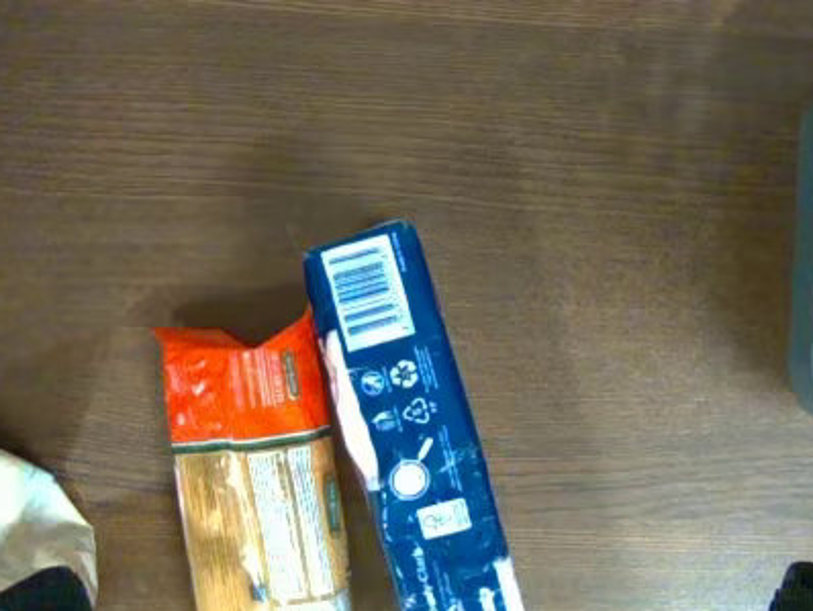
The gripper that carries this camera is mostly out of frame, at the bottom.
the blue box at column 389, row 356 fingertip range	20 centimeters
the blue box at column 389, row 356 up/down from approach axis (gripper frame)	down by 5 centimeters
